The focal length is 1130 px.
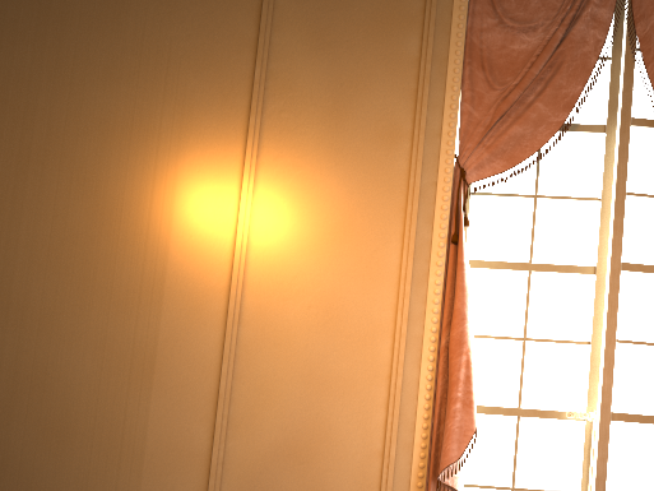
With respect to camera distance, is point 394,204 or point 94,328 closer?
point 94,328

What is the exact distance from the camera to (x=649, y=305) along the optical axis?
451cm

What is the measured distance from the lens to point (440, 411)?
14.3ft

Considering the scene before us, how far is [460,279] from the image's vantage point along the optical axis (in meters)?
4.46

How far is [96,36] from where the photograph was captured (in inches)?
179

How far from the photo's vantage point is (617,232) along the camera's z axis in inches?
180

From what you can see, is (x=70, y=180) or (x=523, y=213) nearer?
(x=70, y=180)

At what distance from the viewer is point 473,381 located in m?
4.35

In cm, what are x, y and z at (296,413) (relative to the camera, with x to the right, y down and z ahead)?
(-12, 65, 443)

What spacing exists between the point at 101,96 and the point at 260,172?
64cm

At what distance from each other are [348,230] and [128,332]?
94 cm

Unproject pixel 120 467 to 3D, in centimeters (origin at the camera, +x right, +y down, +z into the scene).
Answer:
(-76, 82, 427)

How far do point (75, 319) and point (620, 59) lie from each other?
2.48 m

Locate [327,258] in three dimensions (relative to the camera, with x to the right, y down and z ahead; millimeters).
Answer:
(2, 52, 4574)

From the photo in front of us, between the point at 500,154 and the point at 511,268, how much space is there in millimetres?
481

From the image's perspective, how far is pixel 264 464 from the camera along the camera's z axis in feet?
14.4

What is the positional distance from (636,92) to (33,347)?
260 centimetres

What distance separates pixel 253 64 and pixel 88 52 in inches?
24.3

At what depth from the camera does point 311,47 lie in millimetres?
4754

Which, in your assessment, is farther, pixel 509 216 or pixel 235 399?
pixel 509 216

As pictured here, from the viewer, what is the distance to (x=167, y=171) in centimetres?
453
